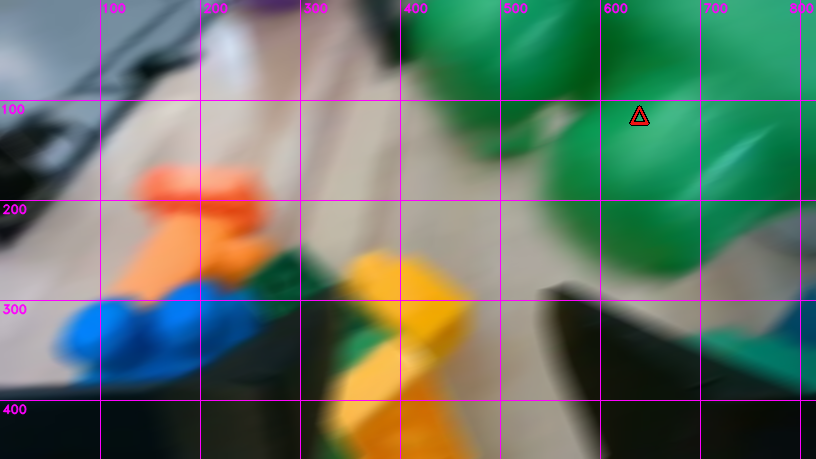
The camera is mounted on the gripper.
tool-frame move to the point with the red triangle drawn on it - 1.9 cm to the right, 5.1 cm up and 4.1 cm back
